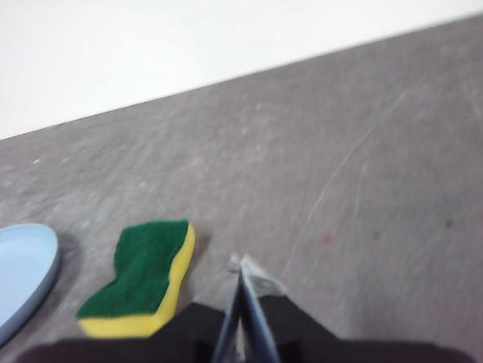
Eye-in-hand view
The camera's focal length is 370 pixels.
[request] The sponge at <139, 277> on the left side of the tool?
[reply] Yep.
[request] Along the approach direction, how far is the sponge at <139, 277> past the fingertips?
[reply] ~12.8 centimeters.
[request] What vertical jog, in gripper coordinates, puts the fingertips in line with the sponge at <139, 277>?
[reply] Down 8.9 centimeters.
